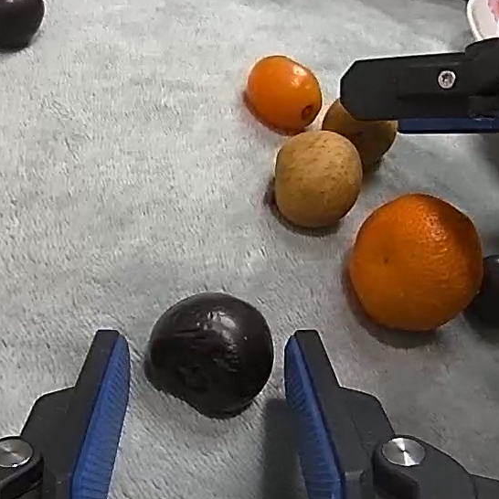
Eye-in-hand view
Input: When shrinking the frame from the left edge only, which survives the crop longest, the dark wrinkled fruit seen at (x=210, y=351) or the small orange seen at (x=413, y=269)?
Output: The small orange
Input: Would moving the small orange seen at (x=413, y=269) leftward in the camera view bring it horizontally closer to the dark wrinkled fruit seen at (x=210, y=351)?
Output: Yes
